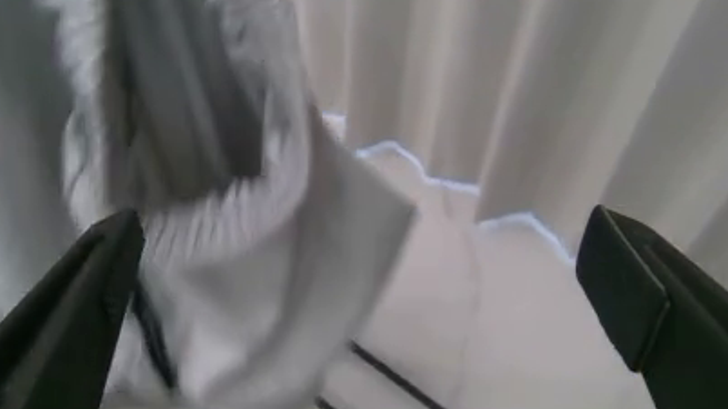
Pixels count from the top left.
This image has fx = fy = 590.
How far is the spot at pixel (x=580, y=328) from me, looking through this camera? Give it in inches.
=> Depth: 51.5 in.
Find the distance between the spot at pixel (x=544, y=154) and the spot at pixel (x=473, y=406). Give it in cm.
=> Roughly 56.2 cm in a straight line.
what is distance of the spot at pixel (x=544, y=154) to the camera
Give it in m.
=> 1.327 m or so.
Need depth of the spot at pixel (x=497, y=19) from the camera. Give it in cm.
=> Depth: 120.1 cm.
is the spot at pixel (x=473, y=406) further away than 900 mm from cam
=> Yes
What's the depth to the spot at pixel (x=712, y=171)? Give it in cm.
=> 108.3 cm or so.
